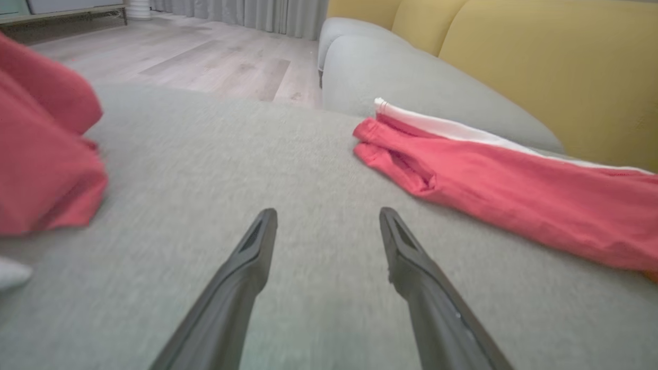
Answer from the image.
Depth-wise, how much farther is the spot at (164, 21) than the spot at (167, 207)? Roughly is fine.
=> approximately 244 cm
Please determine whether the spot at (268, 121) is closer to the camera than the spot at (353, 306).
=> no
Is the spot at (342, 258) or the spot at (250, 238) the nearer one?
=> the spot at (250, 238)
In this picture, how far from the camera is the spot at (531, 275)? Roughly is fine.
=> approximately 17 cm
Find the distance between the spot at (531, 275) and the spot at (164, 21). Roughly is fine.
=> approximately 348 cm
